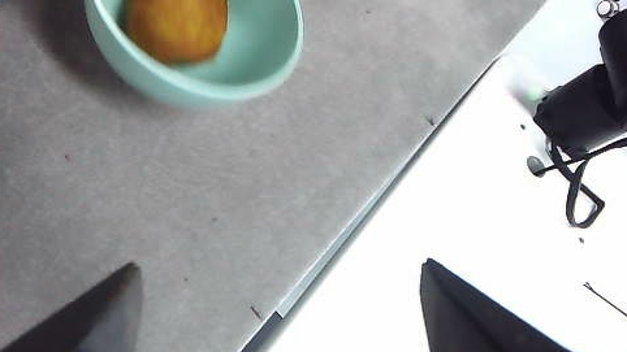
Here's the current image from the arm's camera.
How far in front of the end effector tip, along its axis, is the golden oval fruit at (176, 4)? Give it in millimeters. Leave out the unit.
243
Robot self-check: advance 200 millimeters in gripper direction; still short of the bowl at (259, 30)?
yep
Would you need to slide right to line up with the bowl at (259, 30)?
nope
how much do we shift the wrist sideways to center the fingers on the golden oval fruit at (176, 4)
Give it in millimeters. Leave out the unit. Count right as positive.
-63
how far up or down should you move the gripper, in its own frame, to line up on the golden oval fruit at (176, 4)? Give it in millimeters. Leave out the unit. Count down as positive.
-23
